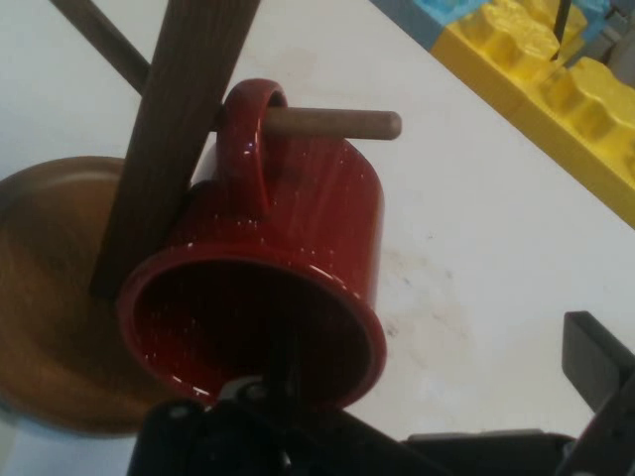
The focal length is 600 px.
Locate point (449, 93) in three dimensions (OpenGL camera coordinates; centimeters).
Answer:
(12.0, 13.2, -55.1)

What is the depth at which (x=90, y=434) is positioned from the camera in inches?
9.93

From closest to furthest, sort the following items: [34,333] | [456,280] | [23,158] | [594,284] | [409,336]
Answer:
[34,333] < [23,158] < [409,336] < [456,280] < [594,284]

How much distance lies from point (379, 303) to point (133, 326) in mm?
180

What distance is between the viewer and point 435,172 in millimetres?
473

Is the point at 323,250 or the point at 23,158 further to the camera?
the point at 23,158

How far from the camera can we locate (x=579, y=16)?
0.943 meters

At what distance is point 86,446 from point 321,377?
0.104m

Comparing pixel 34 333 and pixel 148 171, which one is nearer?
pixel 148 171

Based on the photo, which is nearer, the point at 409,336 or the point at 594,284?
the point at 409,336

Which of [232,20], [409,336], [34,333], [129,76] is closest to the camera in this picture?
[232,20]

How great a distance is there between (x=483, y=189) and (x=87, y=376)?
1.113ft

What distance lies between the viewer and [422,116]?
1.676 feet

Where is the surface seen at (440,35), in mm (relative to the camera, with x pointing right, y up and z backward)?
(163, 271, -809)

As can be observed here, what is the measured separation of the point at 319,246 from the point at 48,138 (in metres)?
0.207

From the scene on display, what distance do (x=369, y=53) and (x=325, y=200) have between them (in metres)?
0.346

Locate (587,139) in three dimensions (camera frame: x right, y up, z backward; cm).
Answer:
(35.1, 12.8, -78.9)

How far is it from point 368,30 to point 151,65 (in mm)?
410

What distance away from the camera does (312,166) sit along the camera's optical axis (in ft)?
0.764

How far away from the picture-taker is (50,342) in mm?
260

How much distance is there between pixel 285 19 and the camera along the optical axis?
1.665 ft

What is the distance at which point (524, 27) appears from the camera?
2.695 feet

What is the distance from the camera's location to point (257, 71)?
0.452 metres
